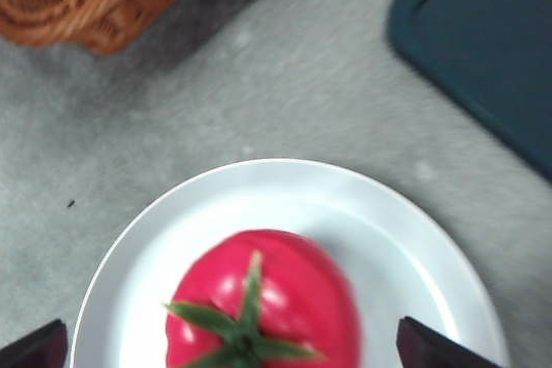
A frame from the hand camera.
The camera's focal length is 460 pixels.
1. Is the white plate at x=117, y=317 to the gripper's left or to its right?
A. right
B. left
B. left
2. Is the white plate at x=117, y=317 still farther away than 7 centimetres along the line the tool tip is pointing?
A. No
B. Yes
B. Yes
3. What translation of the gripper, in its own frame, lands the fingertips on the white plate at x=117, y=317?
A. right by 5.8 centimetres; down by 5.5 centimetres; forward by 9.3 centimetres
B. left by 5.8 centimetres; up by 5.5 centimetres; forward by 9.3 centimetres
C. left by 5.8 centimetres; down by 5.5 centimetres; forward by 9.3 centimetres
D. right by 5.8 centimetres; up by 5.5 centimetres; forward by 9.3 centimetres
C. left by 5.8 centimetres; down by 5.5 centimetres; forward by 9.3 centimetres
